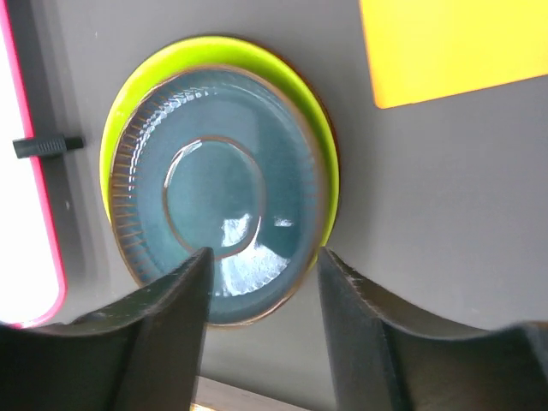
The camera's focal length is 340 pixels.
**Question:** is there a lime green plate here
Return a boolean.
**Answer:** True

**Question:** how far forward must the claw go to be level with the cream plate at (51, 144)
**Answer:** No cream plate in view

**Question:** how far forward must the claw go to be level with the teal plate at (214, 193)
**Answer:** 2.2 inches

